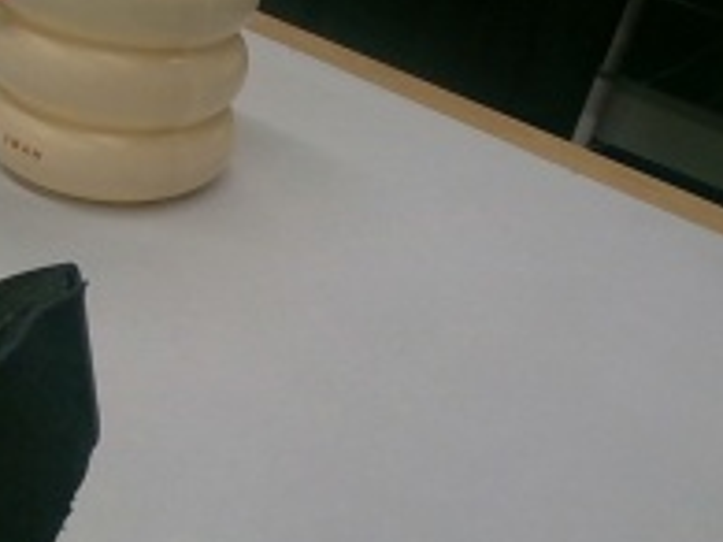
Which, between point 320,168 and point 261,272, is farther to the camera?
point 320,168

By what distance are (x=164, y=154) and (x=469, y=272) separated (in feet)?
0.44

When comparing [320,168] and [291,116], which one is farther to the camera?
[291,116]

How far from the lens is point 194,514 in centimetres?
21.2

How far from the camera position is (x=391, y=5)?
1.93 meters

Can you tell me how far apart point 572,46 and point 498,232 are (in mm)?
1737

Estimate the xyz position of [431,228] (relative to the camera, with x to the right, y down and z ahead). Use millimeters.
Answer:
(33, -20, 368)

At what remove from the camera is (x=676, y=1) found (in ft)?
5.36

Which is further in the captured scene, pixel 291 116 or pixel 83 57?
pixel 291 116

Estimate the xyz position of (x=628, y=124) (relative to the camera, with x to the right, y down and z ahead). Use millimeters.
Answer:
(587, -323, 1741)

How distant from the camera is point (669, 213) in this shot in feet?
1.45

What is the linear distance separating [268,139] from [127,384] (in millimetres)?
189

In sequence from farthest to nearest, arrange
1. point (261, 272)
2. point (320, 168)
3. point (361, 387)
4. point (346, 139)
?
point (346, 139) > point (320, 168) > point (261, 272) > point (361, 387)

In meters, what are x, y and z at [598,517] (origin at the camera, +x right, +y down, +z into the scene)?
(0.072, 0.074, 0.244)

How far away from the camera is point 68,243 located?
296mm

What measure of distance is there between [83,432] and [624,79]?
5.873ft

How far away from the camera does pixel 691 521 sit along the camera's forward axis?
251mm

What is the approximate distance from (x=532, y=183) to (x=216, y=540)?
28.8 cm

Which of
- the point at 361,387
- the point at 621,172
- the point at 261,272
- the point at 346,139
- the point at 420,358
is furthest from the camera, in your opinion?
the point at 621,172

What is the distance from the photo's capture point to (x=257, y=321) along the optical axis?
28.4cm

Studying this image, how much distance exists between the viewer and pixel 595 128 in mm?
1748

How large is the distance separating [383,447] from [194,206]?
14.2 centimetres

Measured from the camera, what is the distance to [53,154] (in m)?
0.30
